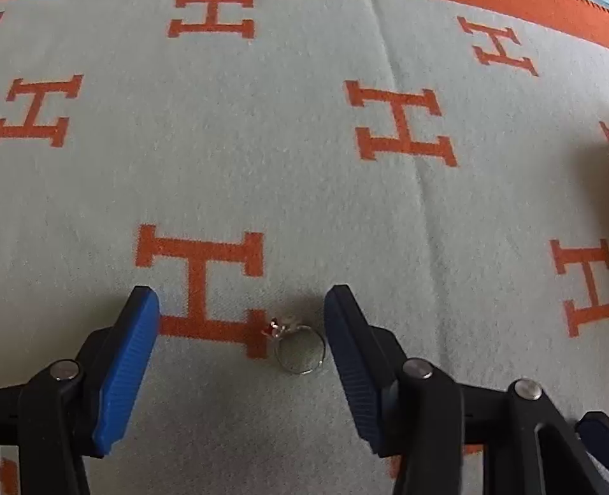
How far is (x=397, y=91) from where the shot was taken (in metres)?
0.17

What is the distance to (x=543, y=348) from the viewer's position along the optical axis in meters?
0.14

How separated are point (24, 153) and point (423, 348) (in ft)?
0.59

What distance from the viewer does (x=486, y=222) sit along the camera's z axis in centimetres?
15.1

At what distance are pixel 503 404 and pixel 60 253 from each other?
0.15 metres

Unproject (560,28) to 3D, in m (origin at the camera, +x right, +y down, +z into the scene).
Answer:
(0.207, -0.153, 0.221)

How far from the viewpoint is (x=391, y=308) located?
0.440ft

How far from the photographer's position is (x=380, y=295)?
135 millimetres

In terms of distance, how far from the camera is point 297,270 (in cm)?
13.4

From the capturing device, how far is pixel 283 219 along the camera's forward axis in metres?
0.14

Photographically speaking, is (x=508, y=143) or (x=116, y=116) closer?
(x=116, y=116)

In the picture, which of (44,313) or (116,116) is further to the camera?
(116,116)

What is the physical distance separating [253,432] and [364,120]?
0.13m

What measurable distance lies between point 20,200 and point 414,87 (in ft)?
0.60

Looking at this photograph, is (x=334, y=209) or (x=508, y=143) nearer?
(x=334, y=209)

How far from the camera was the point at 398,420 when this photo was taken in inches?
3.04

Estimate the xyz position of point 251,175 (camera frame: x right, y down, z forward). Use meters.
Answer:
(-0.020, -0.027, 0.144)

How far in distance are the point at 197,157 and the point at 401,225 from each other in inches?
3.22

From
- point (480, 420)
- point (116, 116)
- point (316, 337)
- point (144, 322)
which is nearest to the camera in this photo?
point (480, 420)

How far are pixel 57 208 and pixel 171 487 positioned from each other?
111mm

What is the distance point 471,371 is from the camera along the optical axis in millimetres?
129

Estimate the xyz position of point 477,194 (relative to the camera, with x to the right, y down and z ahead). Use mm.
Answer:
(74, -20, 154)

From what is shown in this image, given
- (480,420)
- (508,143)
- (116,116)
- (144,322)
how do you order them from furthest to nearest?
(508,143)
(116,116)
(144,322)
(480,420)
